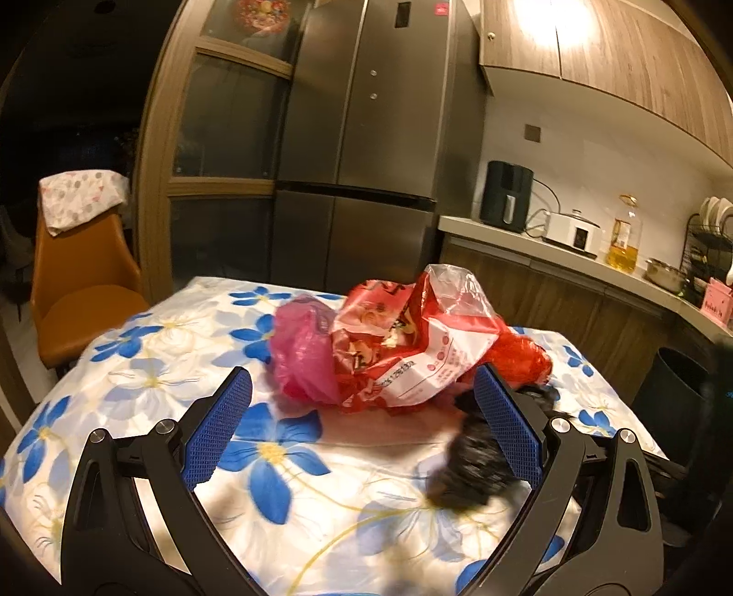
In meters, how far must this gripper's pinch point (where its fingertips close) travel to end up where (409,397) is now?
0.060

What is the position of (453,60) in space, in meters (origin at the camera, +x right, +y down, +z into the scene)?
(0.299, -0.766, 0.649)

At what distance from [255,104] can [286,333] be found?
4.055 feet

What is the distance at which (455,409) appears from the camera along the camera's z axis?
250 mm

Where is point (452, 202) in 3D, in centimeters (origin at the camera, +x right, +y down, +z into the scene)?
(34.3, -34.2, 100.2)

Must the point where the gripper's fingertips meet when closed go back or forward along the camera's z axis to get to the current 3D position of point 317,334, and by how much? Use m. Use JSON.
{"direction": "forward", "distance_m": 0.061}

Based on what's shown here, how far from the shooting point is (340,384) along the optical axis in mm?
173

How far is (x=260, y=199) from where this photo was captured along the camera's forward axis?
1.171 metres

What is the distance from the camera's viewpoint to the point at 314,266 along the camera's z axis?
3.623 ft

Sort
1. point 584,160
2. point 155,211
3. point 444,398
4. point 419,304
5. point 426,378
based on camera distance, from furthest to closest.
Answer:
point 584,160 → point 155,211 → point 444,398 → point 419,304 → point 426,378

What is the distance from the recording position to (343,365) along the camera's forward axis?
17.2cm

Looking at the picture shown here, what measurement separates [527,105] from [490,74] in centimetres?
31.9

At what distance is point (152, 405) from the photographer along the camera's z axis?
0.555 ft

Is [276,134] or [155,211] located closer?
[155,211]

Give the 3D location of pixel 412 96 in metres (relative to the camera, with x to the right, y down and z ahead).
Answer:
(0.160, -0.627, 0.728)

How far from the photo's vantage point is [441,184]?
84.8cm

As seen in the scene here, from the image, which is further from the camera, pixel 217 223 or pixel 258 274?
pixel 258 274

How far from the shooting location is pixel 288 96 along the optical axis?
1002mm

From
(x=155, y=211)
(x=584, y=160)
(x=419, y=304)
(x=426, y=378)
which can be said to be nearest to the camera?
(x=426, y=378)

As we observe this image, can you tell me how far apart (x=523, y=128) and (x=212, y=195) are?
1.511 m

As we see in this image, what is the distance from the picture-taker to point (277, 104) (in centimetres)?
106.8

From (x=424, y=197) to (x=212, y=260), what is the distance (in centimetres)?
88.9

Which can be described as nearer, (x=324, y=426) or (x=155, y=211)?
(x=324, y=426)

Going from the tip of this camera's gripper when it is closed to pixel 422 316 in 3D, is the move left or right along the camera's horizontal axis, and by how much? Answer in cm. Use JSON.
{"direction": "right", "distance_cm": 4.0}

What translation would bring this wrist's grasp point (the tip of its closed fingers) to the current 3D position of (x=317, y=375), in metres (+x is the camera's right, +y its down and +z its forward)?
(-0.030, 0.020, 0.046)

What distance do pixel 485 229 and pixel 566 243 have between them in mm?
404

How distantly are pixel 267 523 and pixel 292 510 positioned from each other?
0.75 inches
